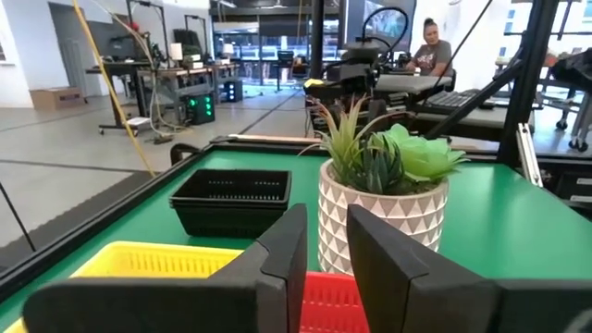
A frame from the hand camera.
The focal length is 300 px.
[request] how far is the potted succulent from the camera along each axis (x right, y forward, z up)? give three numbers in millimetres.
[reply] (79, 268, 0)
